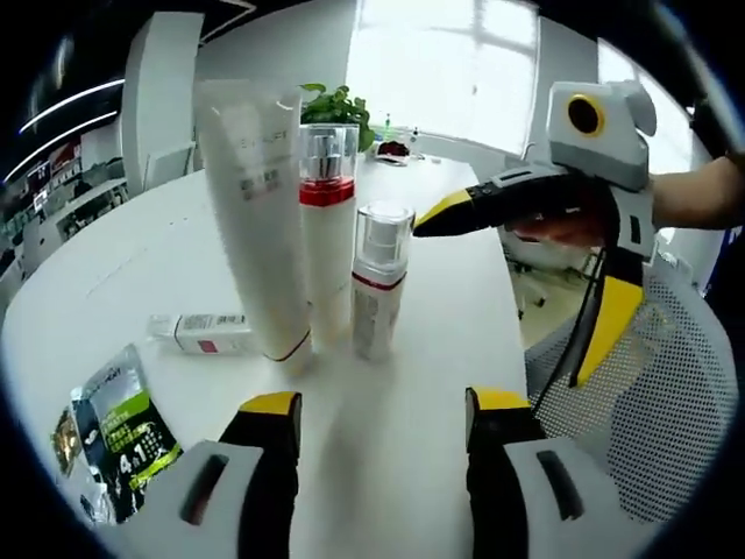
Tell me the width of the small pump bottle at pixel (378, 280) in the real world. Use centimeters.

Roughly 3.1 cm.

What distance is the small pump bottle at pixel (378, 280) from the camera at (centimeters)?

It's about 14.1 cm away.

